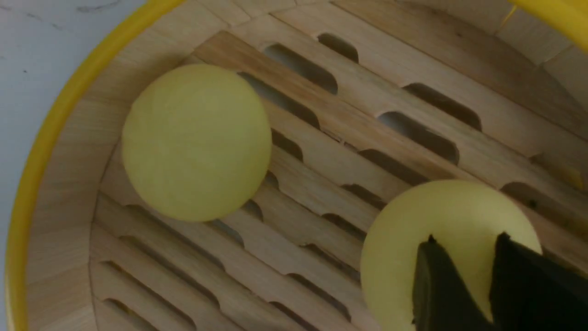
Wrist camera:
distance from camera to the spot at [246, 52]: 16.3 centimetres
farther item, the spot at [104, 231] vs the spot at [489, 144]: The spot at [104, 231]
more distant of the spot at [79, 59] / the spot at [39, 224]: The spot at [79, 59]
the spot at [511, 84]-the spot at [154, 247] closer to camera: The spot at [511, 84]
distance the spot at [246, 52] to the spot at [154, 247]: 9.0 centimetres
